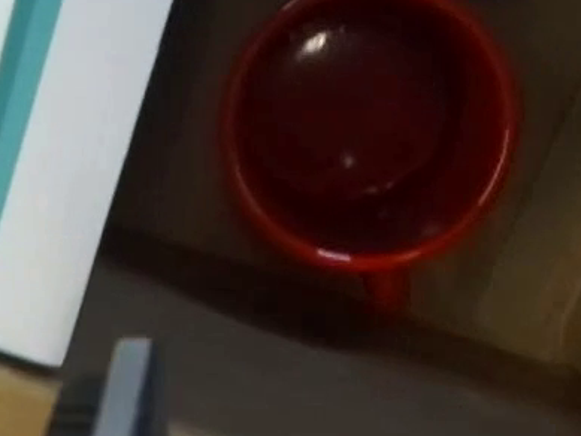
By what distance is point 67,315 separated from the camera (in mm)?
275

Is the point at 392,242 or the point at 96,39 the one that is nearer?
the point at 96,39

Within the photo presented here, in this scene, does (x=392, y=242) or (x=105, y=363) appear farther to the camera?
(x=392, y=242)

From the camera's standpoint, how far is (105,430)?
0.128 m

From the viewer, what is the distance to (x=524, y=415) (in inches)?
15.01

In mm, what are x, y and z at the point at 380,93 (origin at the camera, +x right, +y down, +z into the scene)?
(34, -48, 424)

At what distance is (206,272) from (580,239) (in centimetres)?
15.1

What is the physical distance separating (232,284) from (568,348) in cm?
14.2

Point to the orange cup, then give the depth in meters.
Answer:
[369,123], 0.426 meters

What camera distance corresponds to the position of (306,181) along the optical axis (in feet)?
1.411

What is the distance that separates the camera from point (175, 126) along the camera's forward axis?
42.6 centimetres

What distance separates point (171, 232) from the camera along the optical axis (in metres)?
0.435

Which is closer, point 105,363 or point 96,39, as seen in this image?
point 96,39

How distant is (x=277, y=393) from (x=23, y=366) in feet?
0.268

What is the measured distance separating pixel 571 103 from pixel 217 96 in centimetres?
13.8

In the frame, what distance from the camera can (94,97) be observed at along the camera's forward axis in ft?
0.860

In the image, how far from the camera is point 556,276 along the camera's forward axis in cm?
44.4

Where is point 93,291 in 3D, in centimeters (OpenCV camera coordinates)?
(-6.3, 2.4, 34.6)
